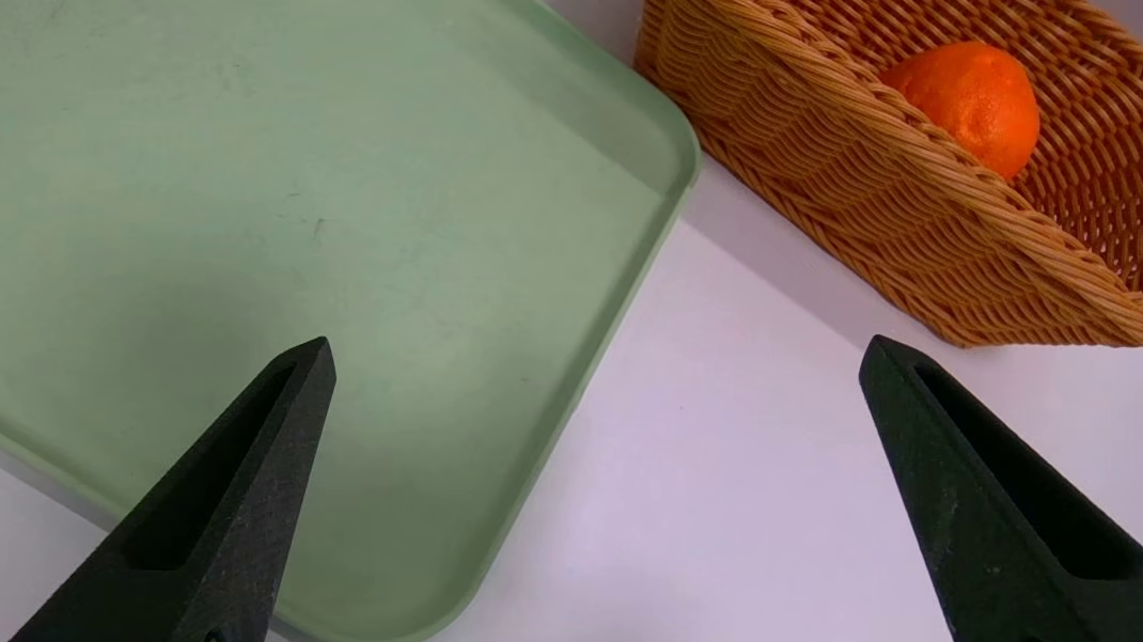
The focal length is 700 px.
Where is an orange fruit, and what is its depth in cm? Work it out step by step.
Location: (964, 81)
Edges: (926, 51), (1035, 142)
Span in the image = sqrt((1035 - 926)**2 + (142 - 51)**2) = 142 px
Physical span ~ 6.0 cm
Distance from the camera = focal length * physical span / span in the image = 700 * 6.0 / 142 = 29.6 cm
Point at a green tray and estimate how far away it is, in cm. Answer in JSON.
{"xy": [175, 185], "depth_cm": 22.8}
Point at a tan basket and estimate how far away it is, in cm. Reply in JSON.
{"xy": [1059, 260], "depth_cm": 25.5}
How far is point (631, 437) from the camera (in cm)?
26.0
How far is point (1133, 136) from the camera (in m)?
0.36
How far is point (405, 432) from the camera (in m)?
0.23
